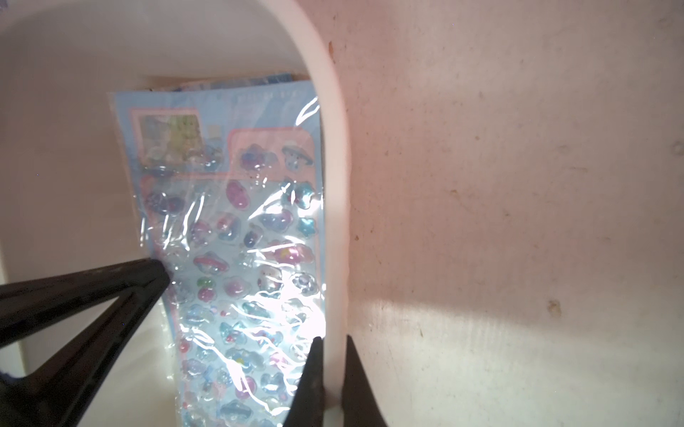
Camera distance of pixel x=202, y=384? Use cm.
About 15.3 centimeters
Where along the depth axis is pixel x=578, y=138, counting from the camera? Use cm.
About 9.7 centimeters
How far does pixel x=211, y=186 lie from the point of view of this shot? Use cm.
About 11.5 centimeters
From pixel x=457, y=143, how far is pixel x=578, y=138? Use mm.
About 44 millimeters
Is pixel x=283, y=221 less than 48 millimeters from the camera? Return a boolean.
False
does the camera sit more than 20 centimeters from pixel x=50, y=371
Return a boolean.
False
